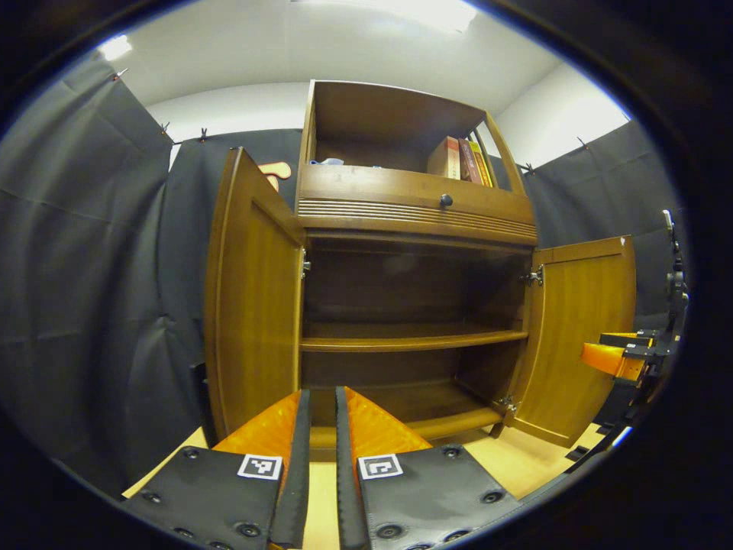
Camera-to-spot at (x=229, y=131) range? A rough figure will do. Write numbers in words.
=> ninety-five centimetres
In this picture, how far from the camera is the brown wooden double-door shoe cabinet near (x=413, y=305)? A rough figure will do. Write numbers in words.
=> eighty-one centimetres
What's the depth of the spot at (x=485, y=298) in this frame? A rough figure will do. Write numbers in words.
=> seventy-two centimetres
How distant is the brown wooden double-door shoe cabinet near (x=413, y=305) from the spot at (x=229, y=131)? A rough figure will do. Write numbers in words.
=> one hundred thirty-four centimetres
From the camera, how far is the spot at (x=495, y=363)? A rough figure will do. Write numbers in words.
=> sixty-three centimetres
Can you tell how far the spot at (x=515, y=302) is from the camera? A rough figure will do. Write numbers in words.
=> fifty-eight centimetres
